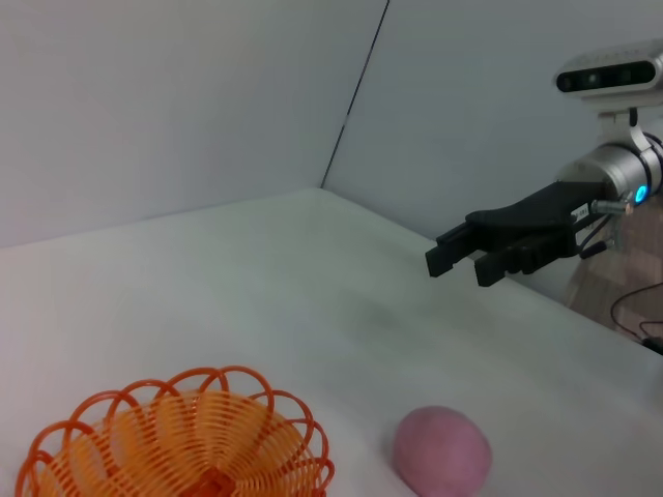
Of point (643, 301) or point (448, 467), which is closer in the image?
point (448, 467)

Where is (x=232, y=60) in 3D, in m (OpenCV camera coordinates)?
(-0.092, -0.191, 0.632)

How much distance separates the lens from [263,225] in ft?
2.424

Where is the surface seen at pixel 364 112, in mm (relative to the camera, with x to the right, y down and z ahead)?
(56, -198, 896)

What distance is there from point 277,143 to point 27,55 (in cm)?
36.7

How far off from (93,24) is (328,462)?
14.17 inches

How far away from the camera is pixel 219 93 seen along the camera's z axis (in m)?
0.639

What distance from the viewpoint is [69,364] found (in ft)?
1.349

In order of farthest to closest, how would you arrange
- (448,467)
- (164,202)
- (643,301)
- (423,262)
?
(643,301)
(423,262)
(164,202)
(448,467)

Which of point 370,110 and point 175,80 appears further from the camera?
point 370,110

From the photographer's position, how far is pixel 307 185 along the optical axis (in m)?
0.907

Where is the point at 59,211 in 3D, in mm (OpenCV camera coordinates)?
(-225, -34, 541)

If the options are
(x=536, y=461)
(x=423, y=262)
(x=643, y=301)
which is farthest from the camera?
(x=643, y=301)

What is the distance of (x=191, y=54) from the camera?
579mm

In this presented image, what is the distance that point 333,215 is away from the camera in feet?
2.791

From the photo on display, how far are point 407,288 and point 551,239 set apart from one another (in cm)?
29.2

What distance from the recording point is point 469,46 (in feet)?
2.642

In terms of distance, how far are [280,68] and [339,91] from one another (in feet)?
0.521

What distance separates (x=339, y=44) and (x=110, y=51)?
0.355m

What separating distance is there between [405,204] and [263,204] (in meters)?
0.218

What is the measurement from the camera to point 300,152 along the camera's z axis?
84.4 centimetres

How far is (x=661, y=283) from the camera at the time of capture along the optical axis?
10.461ft

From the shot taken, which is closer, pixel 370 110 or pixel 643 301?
pixel 370 110
